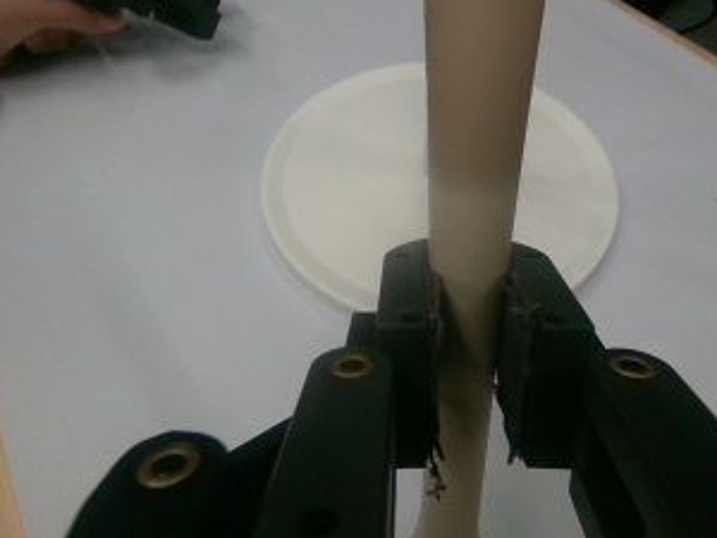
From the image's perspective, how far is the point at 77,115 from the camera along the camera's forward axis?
0.368 metres

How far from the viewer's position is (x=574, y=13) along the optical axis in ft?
1.344

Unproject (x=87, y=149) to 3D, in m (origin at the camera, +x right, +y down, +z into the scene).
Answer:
(-0.172, -0.077, 0.349)

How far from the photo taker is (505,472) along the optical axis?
8.68 inches

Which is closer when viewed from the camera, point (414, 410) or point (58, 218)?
point (414, 410)

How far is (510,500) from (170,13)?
1.195 ft

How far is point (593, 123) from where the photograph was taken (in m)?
0.336

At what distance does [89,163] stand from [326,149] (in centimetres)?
14.9

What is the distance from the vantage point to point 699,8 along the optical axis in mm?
1435

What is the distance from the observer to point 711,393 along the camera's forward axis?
0.759ft

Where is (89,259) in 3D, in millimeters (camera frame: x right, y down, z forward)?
(-145, -5, 298)

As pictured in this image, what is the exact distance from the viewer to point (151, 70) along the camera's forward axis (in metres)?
0.393

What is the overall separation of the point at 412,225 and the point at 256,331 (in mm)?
99

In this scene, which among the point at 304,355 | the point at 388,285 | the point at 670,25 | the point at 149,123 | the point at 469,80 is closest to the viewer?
the point at 469,80

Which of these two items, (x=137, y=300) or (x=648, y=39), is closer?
(x=137, y=300)

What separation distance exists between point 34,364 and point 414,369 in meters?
0.250

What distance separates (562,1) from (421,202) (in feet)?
0.868

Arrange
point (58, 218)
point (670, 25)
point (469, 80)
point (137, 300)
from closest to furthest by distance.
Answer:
point (469, 80) → point (137, 300) → point (58, 218) → point (670, 25)

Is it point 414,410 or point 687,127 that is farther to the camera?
point 687,127

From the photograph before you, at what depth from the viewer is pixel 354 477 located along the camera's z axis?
5.4 centimetres

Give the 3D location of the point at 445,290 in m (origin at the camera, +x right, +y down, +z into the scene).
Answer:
(0.015, 0.004, 0.089)

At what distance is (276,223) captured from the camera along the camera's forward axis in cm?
29.1

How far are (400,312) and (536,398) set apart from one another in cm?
2.4
